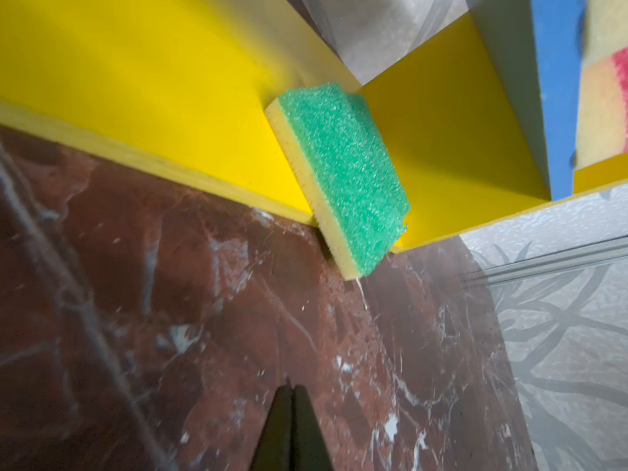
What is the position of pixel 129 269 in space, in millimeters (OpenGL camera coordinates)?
(-69, -12, -103)

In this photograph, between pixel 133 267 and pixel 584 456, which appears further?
pixel 584 456

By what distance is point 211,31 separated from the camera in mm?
164

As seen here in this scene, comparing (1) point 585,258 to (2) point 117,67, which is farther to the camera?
(1) point 585,258

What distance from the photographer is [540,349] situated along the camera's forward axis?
0.70m

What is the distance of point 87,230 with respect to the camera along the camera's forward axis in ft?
0.31

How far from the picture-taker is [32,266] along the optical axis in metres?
0.08

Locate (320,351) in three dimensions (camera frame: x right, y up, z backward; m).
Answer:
(0.003, -0.065, -0.177)

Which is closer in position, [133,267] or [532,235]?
[133,267]

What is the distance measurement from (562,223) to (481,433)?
51.2cm

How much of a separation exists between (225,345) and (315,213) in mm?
94

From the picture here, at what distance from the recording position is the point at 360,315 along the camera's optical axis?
227 mm

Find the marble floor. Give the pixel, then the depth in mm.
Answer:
[101, 336], 91 mm

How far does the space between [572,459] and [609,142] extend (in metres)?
0.72

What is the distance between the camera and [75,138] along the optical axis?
0.318 ft

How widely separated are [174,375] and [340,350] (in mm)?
114

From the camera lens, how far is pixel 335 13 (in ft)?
1.21

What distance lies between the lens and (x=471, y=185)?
0.924 feet
